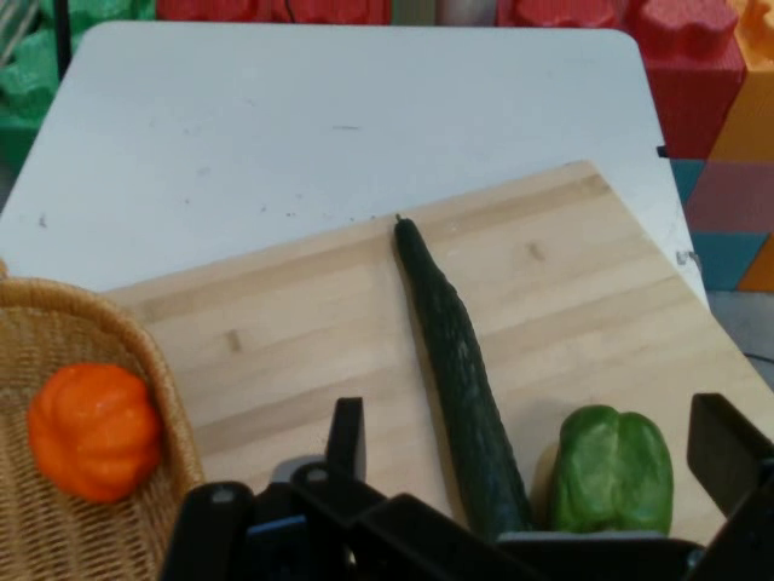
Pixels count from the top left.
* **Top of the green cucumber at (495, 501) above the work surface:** 1.9in
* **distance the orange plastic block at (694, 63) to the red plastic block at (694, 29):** 1.9in
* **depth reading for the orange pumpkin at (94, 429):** 16.3in
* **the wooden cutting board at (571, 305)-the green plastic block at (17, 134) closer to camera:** the wooden cutting board
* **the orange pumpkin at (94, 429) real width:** 2.9in
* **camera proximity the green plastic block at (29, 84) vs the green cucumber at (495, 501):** the green cucumber
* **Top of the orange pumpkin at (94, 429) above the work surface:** 3.8in
